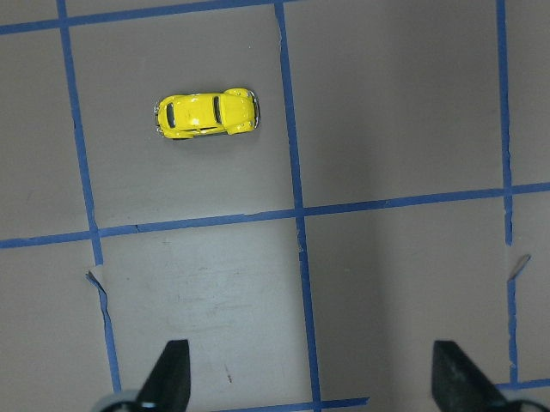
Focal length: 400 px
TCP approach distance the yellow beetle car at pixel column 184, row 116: 0.277m
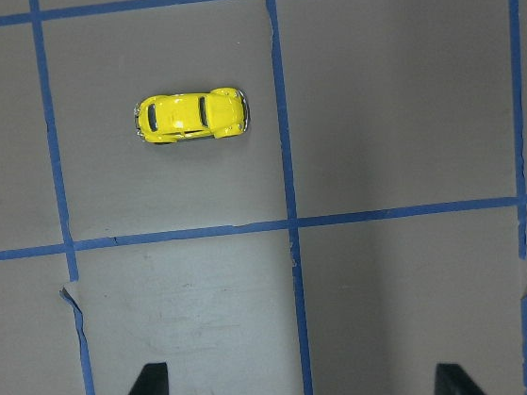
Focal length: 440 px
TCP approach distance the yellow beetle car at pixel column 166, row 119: 0.280m
